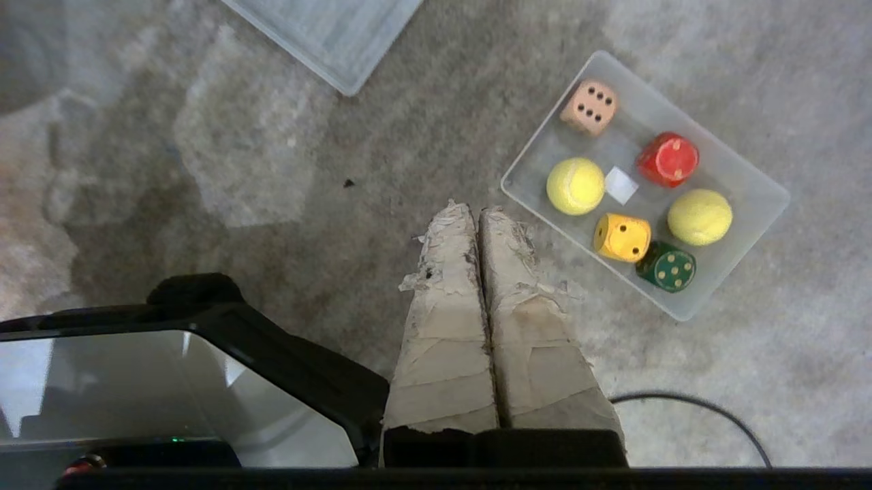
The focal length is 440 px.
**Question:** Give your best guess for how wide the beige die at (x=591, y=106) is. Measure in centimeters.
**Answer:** 5.0

